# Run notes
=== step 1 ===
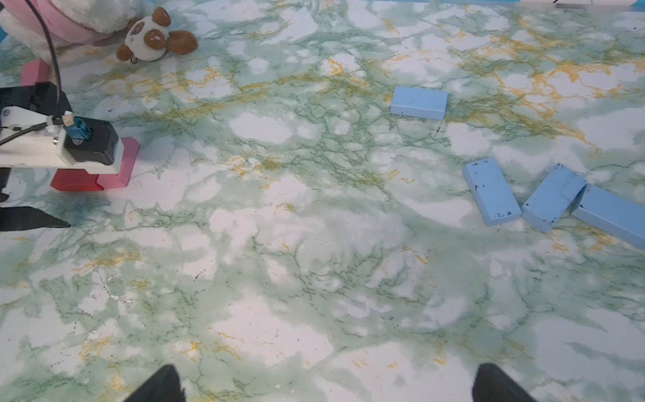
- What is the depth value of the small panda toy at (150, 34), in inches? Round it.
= 17
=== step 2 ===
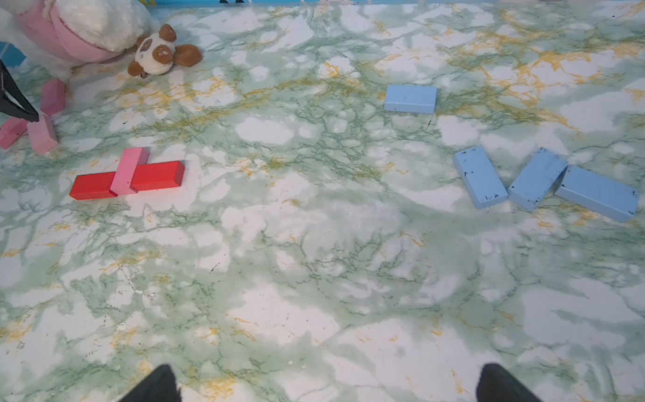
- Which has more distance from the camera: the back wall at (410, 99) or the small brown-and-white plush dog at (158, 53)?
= small brown-and-white plush dog
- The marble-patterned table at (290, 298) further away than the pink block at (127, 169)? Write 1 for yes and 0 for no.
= 0
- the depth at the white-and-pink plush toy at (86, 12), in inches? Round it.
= 17
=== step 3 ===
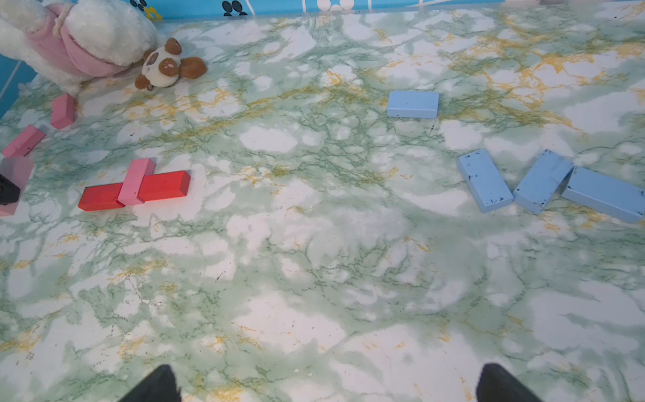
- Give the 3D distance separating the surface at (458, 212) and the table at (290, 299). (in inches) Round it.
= 8
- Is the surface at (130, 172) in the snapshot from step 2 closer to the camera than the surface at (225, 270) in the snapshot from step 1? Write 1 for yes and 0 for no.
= 0
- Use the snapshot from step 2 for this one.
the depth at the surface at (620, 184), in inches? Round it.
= 12
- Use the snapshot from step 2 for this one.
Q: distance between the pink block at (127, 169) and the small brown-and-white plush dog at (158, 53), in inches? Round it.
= 7
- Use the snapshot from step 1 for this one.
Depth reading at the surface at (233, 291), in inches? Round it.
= 12
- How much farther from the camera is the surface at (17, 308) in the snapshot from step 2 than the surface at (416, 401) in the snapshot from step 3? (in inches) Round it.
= 4
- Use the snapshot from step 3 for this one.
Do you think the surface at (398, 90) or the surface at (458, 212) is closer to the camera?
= surface at (458, 212)
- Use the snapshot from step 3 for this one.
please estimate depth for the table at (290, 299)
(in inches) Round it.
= 12
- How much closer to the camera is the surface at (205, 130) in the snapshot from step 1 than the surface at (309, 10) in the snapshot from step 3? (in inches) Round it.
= 7
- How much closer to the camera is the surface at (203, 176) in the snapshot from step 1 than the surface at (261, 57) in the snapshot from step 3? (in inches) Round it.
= 6
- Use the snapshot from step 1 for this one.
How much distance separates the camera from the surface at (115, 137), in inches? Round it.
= 12
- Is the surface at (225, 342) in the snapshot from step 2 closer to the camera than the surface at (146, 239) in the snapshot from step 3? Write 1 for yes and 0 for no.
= 1
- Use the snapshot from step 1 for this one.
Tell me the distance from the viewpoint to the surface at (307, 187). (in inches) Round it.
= 13
